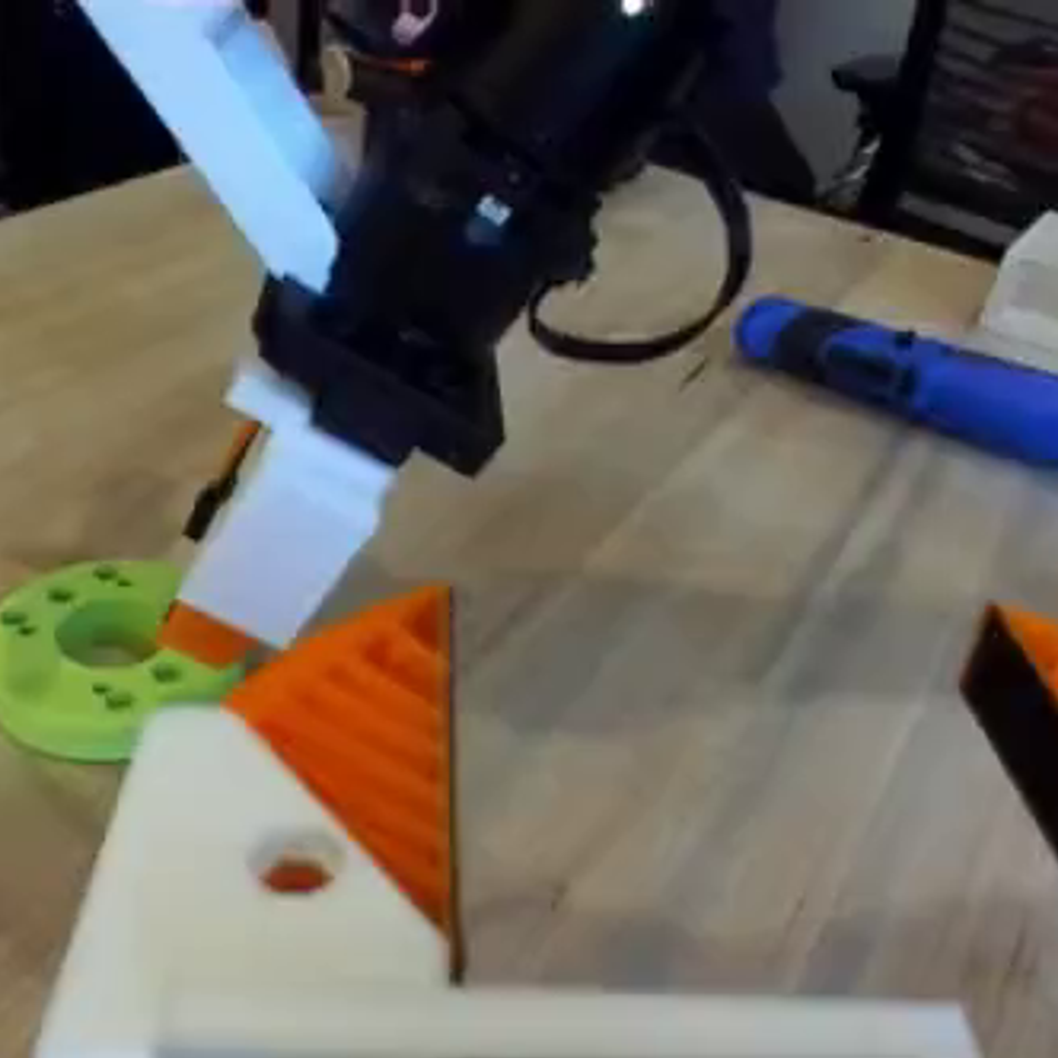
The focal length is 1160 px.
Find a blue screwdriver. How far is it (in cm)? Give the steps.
Position in the image: (928, 364)
Opposite edges: (917, 426), (942, 340)
Size in the image = √((942 - 917)² + (426 - 340)²) = 90 px
Actual size ≈ 4.7 cm
Distance = focal length × actual size / size in the image = 1160 × 4.7 / 90 = 60.6 cm
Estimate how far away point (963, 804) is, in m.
0.406
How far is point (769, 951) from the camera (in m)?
0.346
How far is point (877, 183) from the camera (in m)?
1.662
